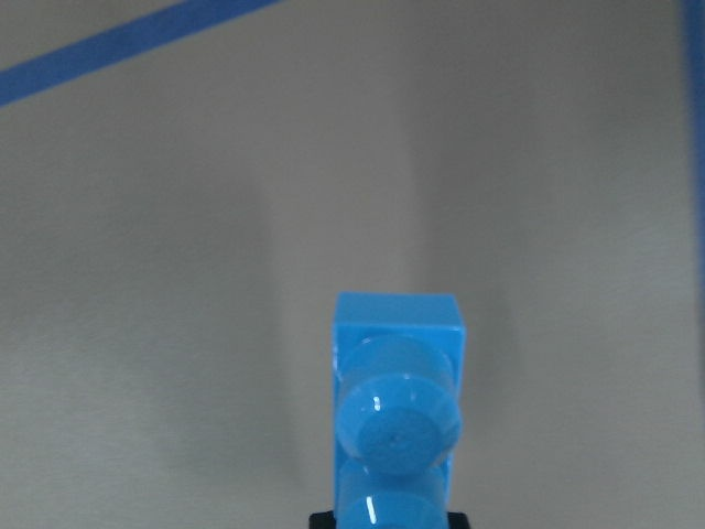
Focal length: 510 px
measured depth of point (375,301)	13.5 centimetres
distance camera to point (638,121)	19.6 centimetres
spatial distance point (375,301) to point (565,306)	11.1 centimetres
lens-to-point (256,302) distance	21.2 centimetres
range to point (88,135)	18.7 centimetres
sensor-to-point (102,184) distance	19.3 centimetres
